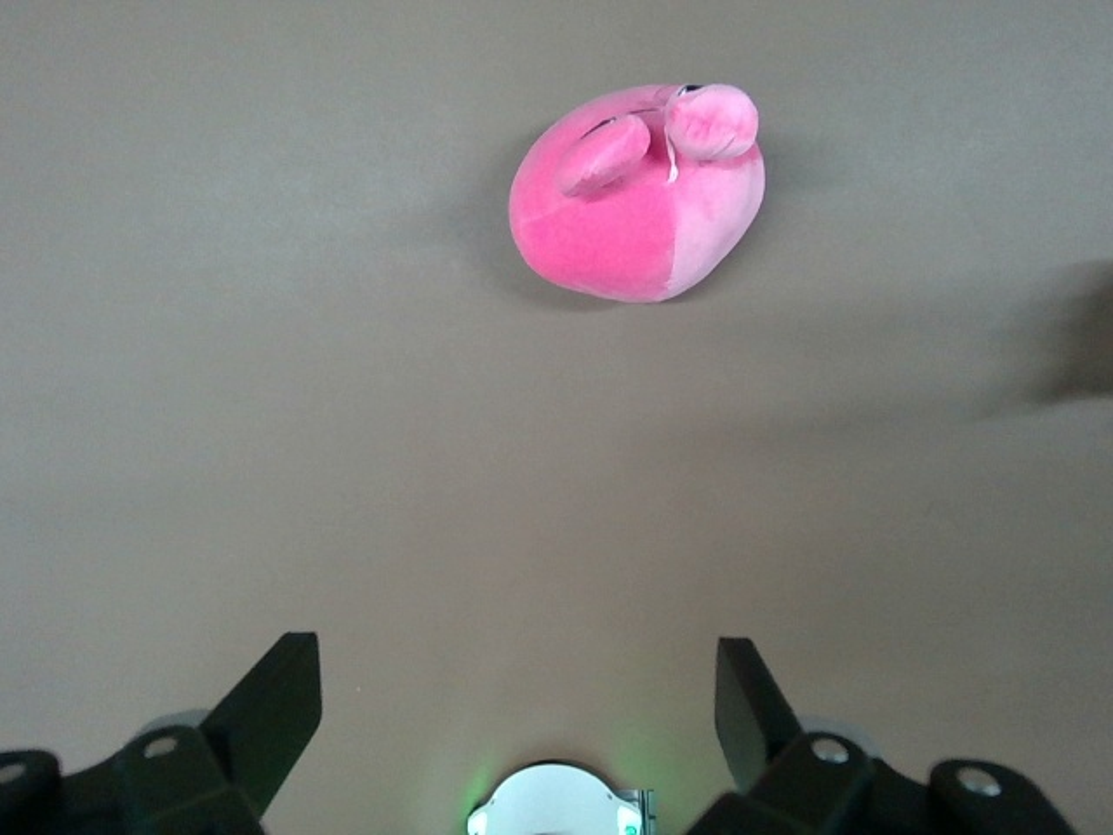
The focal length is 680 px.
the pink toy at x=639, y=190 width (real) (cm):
17
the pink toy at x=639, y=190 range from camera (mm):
410
